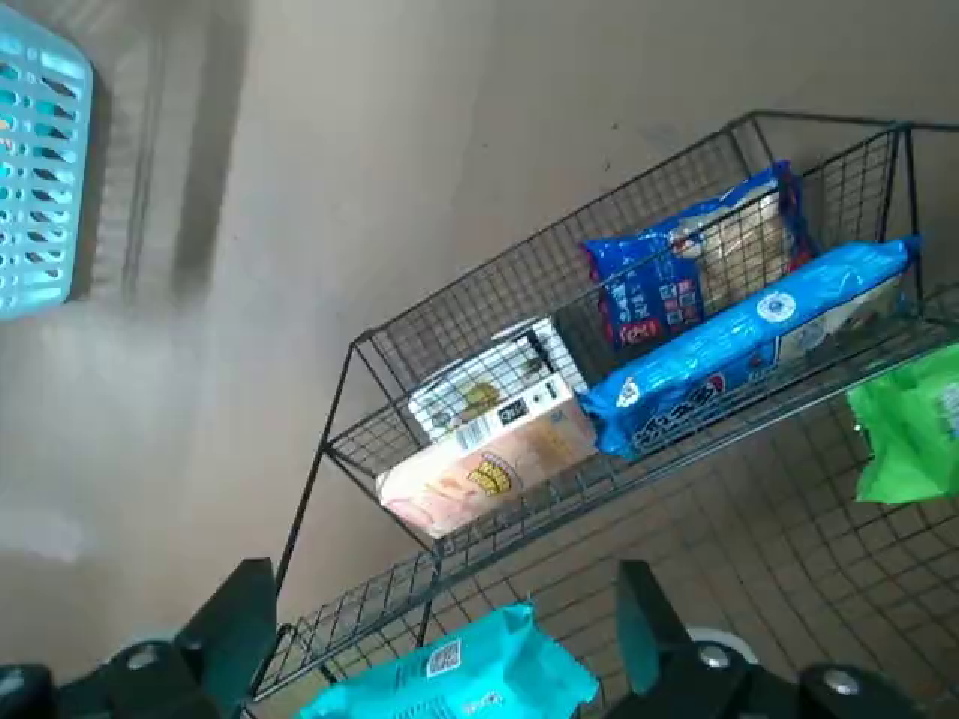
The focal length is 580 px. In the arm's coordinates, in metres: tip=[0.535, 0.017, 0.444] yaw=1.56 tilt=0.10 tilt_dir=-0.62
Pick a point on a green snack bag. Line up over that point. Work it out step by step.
Green snack bag: at (907, 408)
Where the gripper would land: (499, 331)
Offset right in the image ≈ 0.148 m
Offset up in the image ≈ 0.030 m (measured in the arm's xy plane; from this camera angle, the point appears below the landing spot)
Image right, in the arm's axes = (cos(yaw), sin(yaw)) = (cos(1.56), sin(1.56)) = (0.011, 1.000)
Image up, in the arm's axes = (-sin(yaw), cos(yaw)) = (-1.000, 0.011)
Move = offset right · image right + offset up · image up = 0.148 · (0.011, 1.000) + 0.030 · (-1.000, 0.011) = (-0.028, 0.148) m
New position = tip + move = (0.535, 0.017) + (-0.028, 0.148) = (0.507, 0.165) m
Distance to move = √((-0.028)² + 0.148²) = 0.151 m
Lined up to begin with (within 0.02 m)? 0.151 ≥ 0.02, so no
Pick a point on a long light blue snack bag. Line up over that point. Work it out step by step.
Long light blue snack bag: at (645, 400)
Where the gripper would land: (499, 331)
Offset right in the image ≈ 0.101 m
Offset up in the image ≈ -0.017 m
Image right, in the arm's axes = (cos(yaw), sin(yaw)) = (cos(1.56), sin(1.56)) = (0.011, 1.000)
Image up, in the arm's axes = (-sin(yaw), cos(yaw)) = (-1.000, 0.011)
Move = offset right · image right + offset up · image up = 0.101 · (0.011, 1.000) + (-0.017) · (-1.000, 0.011) = (0.018, 0.101) m
New position = tip + move = (0.535, 0.017) + (0.018, 0.101) = (0.553, 0.118) m
Distance to move = √(0.018² + 0.101²) = 0.103 m
Lined up to begin with (within 0.02 m)? 0.103 ≥ 0.02, so no
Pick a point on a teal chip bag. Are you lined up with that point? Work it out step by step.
Teal chip bag: at (495, 667)
Where the gripper would land: (499, 331)
Offset right in the image ≈ 0.009 m
Offset up in the image ≈ -0.080 m
Image right, in the arm's axes = (cos(yaw), sin(yaw)) = (cos(1.56), sin(1.56)) = (0.011, 1.000)
Image up, in the arm's axes = (-sin(yaw), cos(yaw)) = (-1.000, 0.011)
Move = offset right · image right + offset up · image up = 0.009 · (0.011, 1.000) + (-0.080) · (-1.000, 0.011) = (0.080, 0.008) m
New position = tip + move = (0.535, 0.017) + (0.080, 0.008) = (0.615, 0.025) m
Distance to move = √(0.080² + 0.008²) = 0.080 m
Lined up (within 0.02 m)? 0.080 ≥ 0.02, so no
